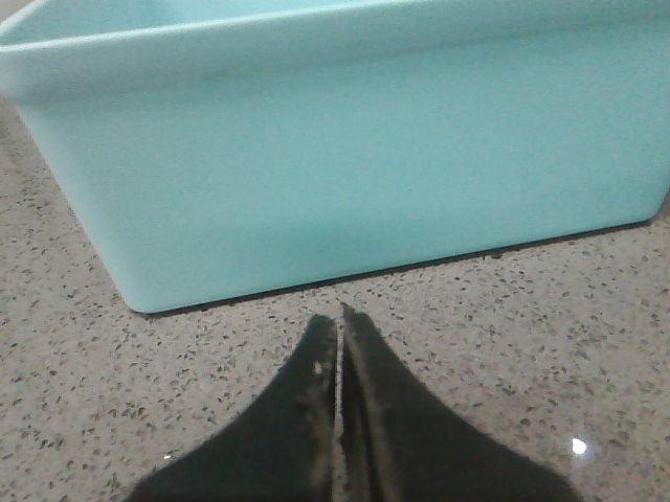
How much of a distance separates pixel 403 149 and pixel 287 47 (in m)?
0.049

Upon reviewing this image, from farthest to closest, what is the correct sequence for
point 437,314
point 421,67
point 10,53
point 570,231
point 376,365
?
1. point 570,231
2. point 437,314
3. point 421,67
4. point 10,53
5. point 376,365

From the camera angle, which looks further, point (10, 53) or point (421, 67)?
point (421, 67)

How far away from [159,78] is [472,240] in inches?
4.83

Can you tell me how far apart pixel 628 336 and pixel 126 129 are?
16.7 cm

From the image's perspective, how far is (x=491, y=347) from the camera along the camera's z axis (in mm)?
170

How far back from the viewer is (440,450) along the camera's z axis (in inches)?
2.50

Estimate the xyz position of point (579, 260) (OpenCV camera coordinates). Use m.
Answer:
(0.094, 0.012, 0.201)

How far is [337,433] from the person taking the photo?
0.216 ft

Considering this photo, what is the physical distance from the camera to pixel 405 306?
7.37 inches

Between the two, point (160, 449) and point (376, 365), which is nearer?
point (376, 365)

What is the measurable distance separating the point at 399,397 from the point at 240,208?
0.327 feet

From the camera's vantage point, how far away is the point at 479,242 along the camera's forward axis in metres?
0.197

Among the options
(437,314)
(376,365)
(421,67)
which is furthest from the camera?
(437,314)

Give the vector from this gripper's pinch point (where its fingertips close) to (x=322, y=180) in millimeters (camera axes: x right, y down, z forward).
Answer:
(-4, -49, 47)

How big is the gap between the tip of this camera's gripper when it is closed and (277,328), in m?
0.069

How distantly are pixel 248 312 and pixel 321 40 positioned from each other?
10.1cm

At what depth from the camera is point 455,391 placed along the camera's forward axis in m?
0.157

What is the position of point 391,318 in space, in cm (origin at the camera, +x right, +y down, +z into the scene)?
(2.0, 3.1, 18.3)

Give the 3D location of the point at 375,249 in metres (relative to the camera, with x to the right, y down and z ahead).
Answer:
(0.014, 0.007, 0.188)

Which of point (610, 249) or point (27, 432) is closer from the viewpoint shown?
point (27, 432)

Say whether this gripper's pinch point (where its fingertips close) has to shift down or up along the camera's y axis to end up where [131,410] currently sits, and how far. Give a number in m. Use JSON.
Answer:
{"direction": "down", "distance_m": 0.022}

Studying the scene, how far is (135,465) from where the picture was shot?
0.473 feet

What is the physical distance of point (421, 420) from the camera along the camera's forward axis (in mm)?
72

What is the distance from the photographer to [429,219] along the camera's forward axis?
0.184 meters

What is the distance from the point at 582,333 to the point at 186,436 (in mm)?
129

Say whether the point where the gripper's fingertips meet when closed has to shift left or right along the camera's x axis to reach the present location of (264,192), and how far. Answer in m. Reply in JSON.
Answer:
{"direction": "left", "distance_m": 0.022}
